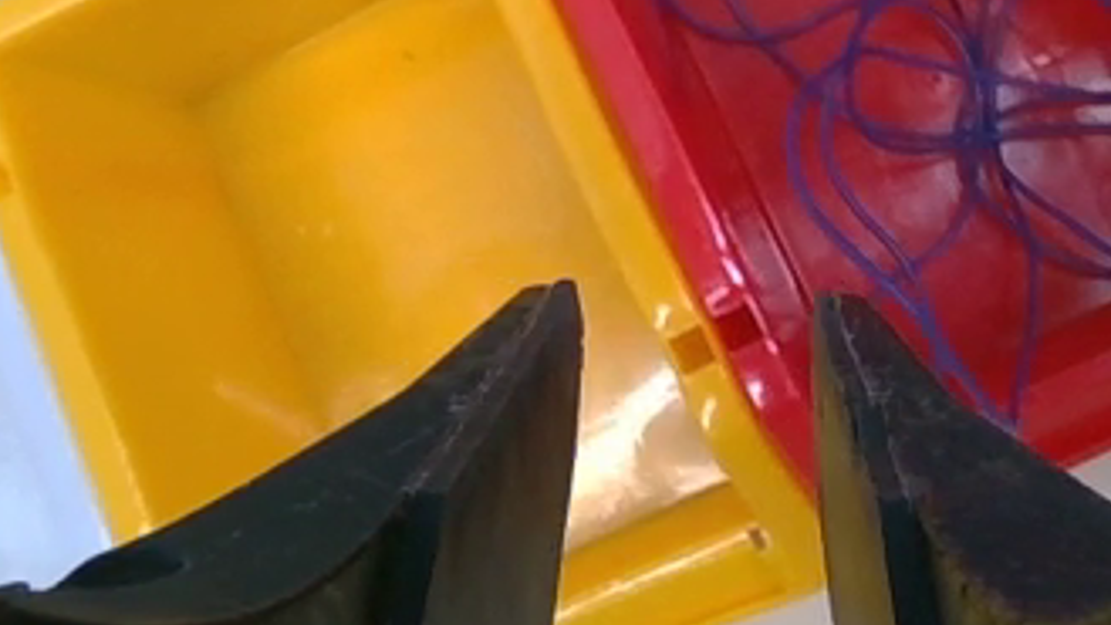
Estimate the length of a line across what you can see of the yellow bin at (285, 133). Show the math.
True span ≈ 12.1 cm
Edge pixels: (84, 449), (630, 173)
Span in pixels = √((630 - 84)² + (449 - 173)²) = 612 px
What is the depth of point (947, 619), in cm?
6.8
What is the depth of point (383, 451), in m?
0.096
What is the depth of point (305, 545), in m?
0.078
